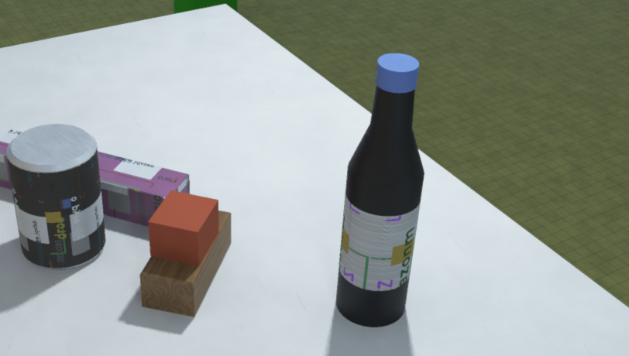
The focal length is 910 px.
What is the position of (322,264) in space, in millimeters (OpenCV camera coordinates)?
(7, 78, 827)

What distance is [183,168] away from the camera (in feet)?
3.10

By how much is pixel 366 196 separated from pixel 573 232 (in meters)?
1.89

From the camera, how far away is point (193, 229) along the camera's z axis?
0.74 metres

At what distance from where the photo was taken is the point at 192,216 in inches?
29.72

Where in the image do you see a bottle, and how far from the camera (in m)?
(382, 203), 0.691 m

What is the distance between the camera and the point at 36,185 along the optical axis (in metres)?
0.75

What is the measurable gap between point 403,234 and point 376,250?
24 millimetres

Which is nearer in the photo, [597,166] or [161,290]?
[161,290]

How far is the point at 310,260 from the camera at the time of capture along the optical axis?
32.71 inches

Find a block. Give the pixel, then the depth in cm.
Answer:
(183, 227), 74.1 cm

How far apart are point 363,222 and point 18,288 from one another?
0.30 metres

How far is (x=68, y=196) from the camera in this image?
758 millimetres

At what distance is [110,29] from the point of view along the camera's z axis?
1214 mm

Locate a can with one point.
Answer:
(56, 195)

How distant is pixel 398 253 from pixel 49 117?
484 millimetres

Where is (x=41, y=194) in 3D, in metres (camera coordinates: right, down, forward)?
(-0.225, 0.014, 0.751)

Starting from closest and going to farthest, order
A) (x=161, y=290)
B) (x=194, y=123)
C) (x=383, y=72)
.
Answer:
(x=383, y=72), (x=161, y=290), (x=194, y=123)

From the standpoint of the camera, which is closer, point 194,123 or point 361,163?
point 361,163

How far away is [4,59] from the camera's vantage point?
3.693ft
